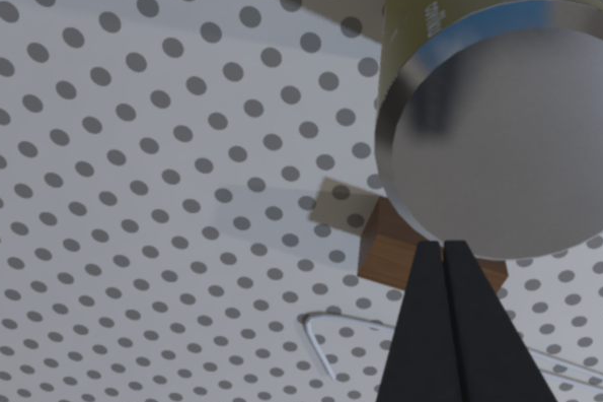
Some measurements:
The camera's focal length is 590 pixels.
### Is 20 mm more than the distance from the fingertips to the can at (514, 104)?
No.

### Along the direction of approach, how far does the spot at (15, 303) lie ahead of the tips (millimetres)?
158 mm from the fingertips.

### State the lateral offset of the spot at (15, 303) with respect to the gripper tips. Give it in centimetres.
For the spot at (15, 303): 21.7 cm left.

